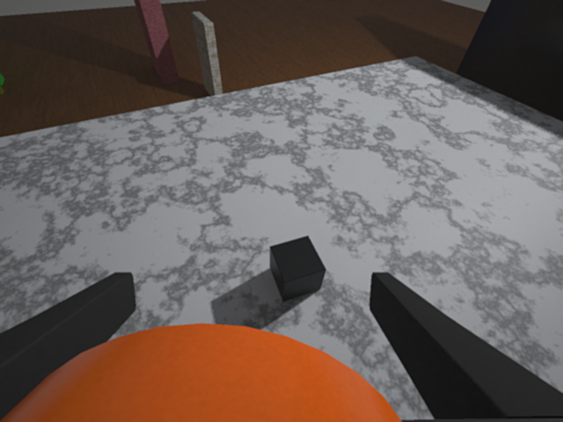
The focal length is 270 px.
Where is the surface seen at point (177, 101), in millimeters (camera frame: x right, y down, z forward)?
(-684, -719, 1783)

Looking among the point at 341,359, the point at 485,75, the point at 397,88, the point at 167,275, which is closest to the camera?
the point at 341,359

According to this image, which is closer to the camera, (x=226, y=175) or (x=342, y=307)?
(x=342, y=307)

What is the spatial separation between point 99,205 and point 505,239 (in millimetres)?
293

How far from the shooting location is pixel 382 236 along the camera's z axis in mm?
189

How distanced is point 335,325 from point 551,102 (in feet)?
1.714

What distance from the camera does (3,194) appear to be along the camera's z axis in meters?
0.206

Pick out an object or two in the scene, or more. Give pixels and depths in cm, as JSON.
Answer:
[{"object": "block", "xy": [296, 267], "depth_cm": 14.4}]

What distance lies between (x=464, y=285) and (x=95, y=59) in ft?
9.587

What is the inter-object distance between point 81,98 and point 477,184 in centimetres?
224.6

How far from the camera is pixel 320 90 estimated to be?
33.9 cm

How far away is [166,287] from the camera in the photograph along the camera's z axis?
0.160 meters

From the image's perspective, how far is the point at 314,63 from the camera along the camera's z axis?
89.96 inches

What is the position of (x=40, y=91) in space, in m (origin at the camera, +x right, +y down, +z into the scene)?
(-1.612, -0.799, 1.821)

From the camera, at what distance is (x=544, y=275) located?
6.77 inches

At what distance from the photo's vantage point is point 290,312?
152mm

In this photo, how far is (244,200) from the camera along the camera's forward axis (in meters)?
0.209

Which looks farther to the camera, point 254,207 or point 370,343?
point 254,207
